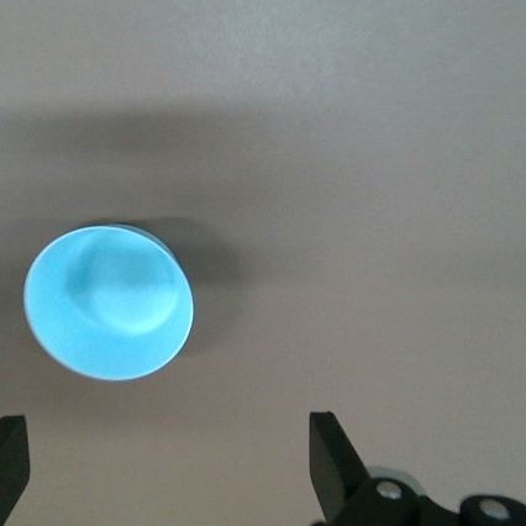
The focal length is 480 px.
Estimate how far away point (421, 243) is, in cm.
35.9
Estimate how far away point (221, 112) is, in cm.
33.5
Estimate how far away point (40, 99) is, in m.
0.338
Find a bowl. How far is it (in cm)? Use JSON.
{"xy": [109, 301], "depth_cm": 38.4}
